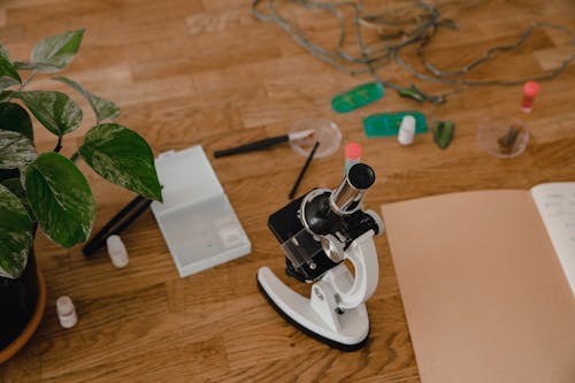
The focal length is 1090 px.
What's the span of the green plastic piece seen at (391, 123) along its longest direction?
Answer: 7.5 cm
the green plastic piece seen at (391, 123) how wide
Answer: 2.7 cm
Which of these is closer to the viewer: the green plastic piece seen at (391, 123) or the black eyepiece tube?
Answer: The black eyepiece tube
